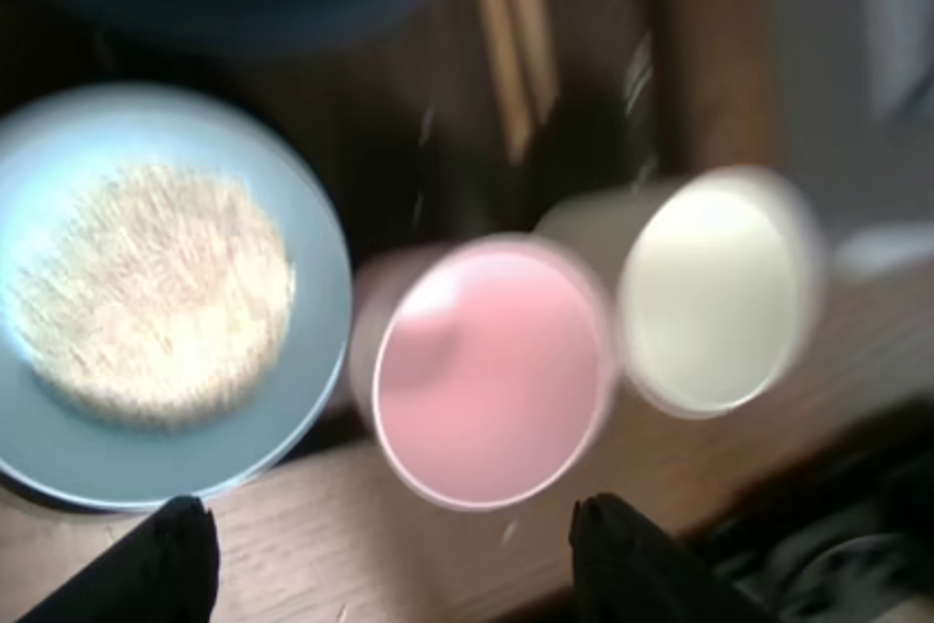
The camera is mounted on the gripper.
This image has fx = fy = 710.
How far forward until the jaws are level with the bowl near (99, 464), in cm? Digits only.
10.2
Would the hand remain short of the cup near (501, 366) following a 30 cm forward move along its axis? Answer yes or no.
No
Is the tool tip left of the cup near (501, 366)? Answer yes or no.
Yes
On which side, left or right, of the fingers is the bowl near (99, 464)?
left
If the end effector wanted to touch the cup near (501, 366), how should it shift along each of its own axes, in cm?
3.9 right, then 6.1 down, then 13.5 forward
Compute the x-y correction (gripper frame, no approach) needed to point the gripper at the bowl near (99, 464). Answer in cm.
8.9 left, then 7.6 down
